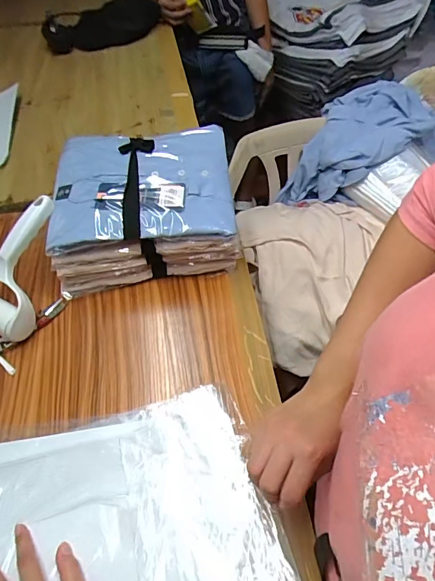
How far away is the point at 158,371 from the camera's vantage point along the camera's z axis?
52.7cm

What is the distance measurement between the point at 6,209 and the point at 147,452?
0.48 metres

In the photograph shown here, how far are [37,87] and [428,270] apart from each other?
104.1 cm

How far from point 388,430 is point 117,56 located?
3.387 feet

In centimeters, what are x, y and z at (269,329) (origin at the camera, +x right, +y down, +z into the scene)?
(10.3, 7.6, 80.6)

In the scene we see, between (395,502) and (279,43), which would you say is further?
(279,43)

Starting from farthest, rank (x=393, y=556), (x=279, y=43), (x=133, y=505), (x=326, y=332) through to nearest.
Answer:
(x=279, y=43) → (x=326, y=332) → (x=133, y=505) → (x=393, y=556)

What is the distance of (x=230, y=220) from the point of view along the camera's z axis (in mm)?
548

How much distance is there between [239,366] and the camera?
1.709 ft

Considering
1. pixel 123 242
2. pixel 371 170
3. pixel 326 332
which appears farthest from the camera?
pixel 371 170

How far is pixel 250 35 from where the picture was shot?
1.18 meters

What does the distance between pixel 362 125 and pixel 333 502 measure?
862 millimetres

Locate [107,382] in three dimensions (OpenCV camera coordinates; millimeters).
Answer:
(-139, 117, 517)

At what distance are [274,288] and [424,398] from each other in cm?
61.7

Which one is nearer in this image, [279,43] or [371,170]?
[371,170]

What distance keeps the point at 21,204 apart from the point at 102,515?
1.676 feet

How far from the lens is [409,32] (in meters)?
1.53

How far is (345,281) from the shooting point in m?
0.81

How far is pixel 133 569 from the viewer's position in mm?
397

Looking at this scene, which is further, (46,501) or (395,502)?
(46,501)

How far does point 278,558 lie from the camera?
0.39m

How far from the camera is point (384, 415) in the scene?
22.3 centimetres

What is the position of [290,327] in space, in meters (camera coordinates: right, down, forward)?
(0.143, 0.073, 0.803)
